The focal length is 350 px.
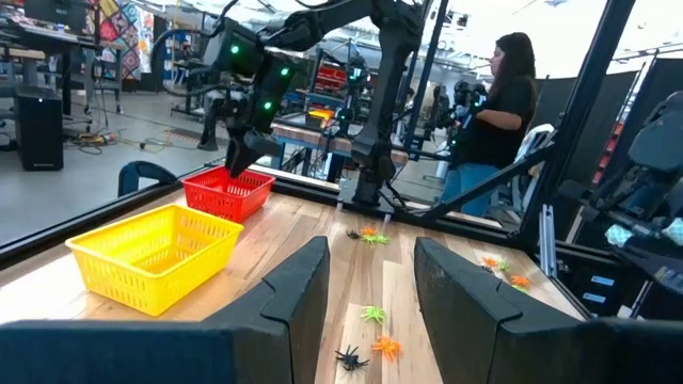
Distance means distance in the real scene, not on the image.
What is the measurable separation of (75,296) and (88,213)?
6.95 inches

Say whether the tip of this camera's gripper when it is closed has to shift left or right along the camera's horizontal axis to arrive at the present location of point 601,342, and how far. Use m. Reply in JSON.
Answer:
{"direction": "right", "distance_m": 0.020}

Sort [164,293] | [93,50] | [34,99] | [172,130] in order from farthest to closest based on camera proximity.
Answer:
[172,130]
[93,50]
[34,99]
[164,293]

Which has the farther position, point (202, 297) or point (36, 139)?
point (36, 139)

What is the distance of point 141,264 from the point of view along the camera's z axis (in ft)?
1.36

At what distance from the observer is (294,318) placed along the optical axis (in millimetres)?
60

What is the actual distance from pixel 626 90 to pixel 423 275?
12.266 feet

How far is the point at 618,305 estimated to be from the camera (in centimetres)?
75.3

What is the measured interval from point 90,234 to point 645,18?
4.73 m

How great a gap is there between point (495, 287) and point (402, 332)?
364 millimetres

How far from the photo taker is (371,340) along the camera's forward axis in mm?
380

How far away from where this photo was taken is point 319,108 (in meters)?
2.44

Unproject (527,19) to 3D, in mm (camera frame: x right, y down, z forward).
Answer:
(2095, -1998, 3900)

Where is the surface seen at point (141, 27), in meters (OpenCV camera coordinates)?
(-2.650, -2.201, 4.486)

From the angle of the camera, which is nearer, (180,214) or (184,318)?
(184,318)

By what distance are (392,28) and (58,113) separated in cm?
309.2

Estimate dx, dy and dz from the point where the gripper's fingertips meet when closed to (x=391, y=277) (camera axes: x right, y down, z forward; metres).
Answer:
(0.062, 0.106, 0.414)

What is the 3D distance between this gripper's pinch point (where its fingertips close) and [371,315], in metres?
0.34

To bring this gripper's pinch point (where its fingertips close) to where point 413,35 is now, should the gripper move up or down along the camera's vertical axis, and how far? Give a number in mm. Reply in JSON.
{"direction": "up", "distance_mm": 323}

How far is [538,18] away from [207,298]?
468.7 cm

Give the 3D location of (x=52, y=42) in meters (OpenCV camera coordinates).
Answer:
(-2.838, -1.494, 3.343)

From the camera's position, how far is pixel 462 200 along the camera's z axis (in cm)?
74.7

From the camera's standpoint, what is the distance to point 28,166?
2.68 metres

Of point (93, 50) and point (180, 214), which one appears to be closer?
point (180, 214)

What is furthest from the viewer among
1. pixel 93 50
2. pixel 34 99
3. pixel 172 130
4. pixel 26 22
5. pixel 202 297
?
pixel 172 130

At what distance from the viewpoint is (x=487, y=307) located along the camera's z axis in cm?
6.5

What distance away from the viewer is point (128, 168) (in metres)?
0.63
